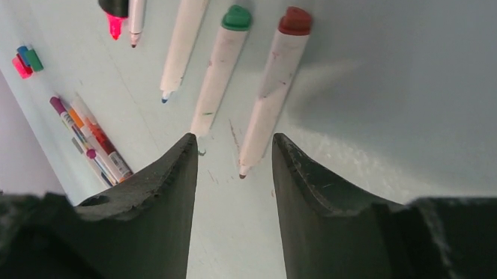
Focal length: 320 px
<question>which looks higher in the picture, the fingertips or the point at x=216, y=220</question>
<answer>the fingertips</answer>
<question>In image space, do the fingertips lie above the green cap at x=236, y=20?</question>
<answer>no</answer>
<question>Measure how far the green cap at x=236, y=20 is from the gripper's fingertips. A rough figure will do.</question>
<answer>53 mm</answer>
